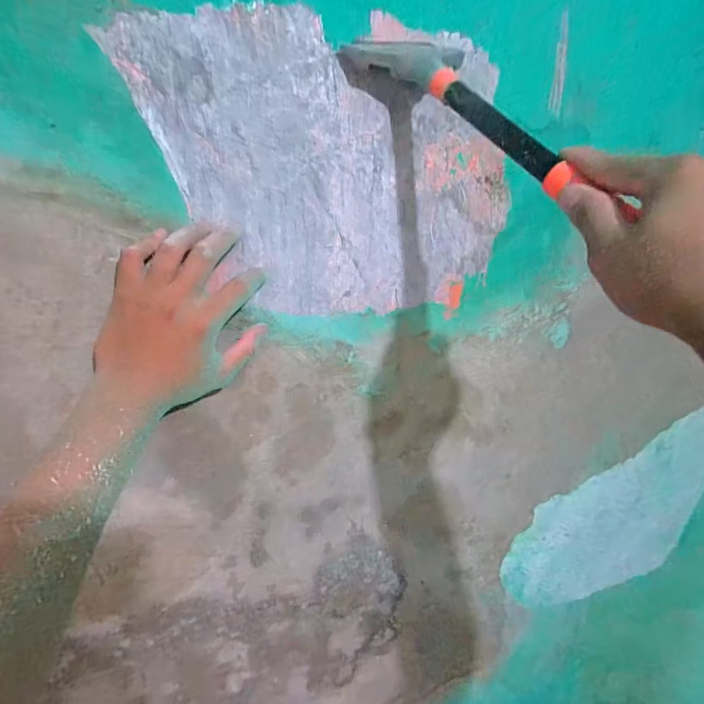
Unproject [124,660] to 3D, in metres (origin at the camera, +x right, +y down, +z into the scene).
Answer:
(-0.229, 0.310, 0.431)

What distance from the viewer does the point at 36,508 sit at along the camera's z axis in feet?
0.835

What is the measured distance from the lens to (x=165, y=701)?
18.22 inches

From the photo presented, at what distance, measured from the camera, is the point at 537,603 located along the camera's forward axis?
0.657 metres

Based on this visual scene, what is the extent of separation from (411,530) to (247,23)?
0.540m

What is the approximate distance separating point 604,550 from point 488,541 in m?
0.254

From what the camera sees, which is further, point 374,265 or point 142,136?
point 374,265

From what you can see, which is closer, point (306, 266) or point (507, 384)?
point (306, 266)

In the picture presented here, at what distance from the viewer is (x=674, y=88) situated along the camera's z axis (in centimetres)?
43.0

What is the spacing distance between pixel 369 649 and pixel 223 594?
0.231 meters

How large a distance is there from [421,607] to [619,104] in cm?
65.4

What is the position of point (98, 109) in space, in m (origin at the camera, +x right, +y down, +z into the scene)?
(-0.188, -0.180, 0.319)

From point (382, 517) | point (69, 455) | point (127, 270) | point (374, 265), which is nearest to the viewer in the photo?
point (69, 455)

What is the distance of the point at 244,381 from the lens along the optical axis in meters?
0.410

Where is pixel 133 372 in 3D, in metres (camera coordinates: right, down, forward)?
(-0.167, 0.016, 0.329)

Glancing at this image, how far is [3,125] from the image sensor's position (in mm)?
302

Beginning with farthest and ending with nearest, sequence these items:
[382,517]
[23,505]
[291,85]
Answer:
[382,517] → [291,85] → [23,505]

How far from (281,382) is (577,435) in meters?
0.441

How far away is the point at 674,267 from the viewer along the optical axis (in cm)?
19.9

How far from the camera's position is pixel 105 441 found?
0.294 metres

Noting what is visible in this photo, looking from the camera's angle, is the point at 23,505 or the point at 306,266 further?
the point at 306,266

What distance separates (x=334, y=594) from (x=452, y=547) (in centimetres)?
16.7

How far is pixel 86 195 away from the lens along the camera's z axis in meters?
0.331
